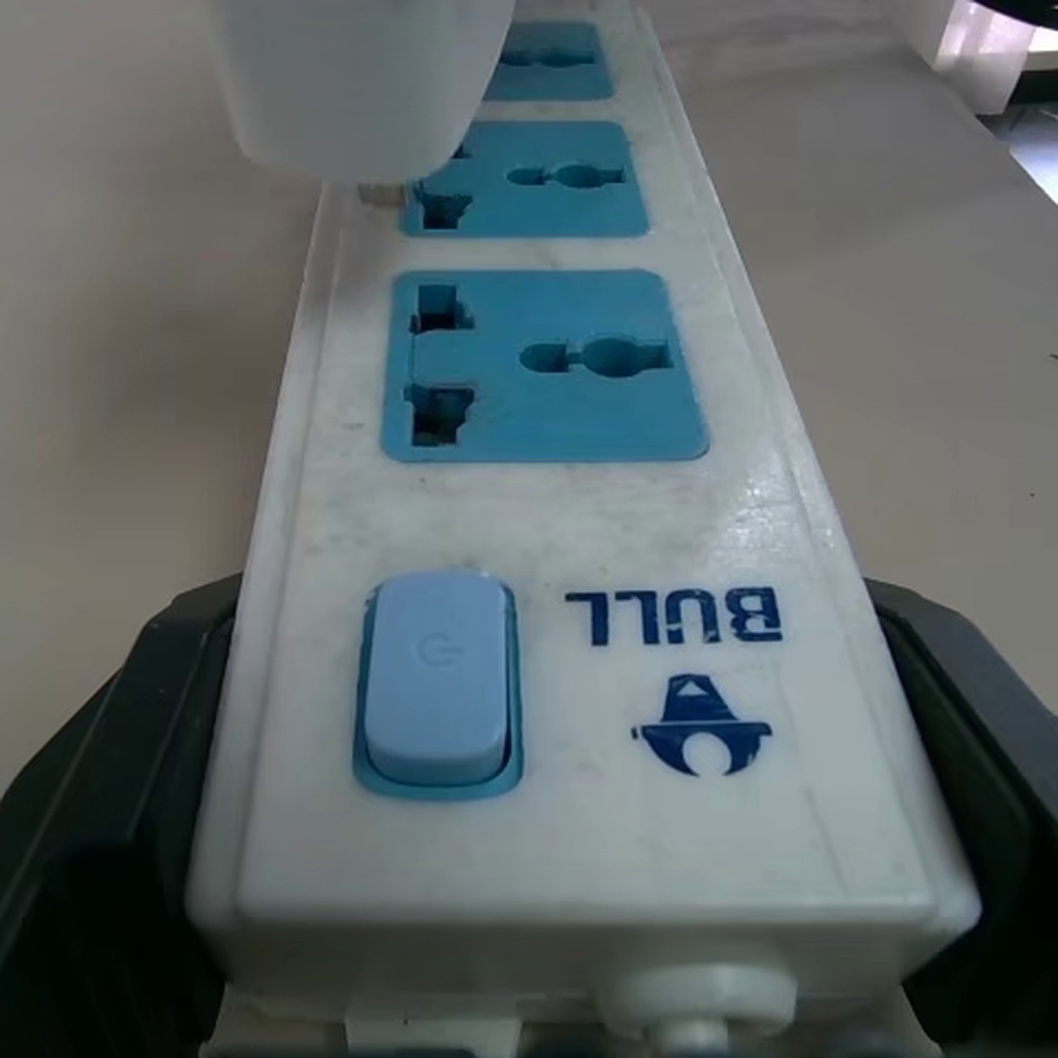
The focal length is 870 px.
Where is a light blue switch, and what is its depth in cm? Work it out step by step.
Pixel: (437, 688)
Edges: (436, 571), (436, 785)
Span in the image = 785 − 571 = 214 px
Physical span ≈ 1.7 cm
Distance from the camera = focal length × physical span ÷ span in the image = 870 × 1.7 ÷ 214 = 6.9 cm
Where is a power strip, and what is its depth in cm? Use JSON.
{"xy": [717, 843], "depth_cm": 6.0}
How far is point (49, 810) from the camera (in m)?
0.06
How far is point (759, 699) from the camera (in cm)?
6.7
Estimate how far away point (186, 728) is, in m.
0.07
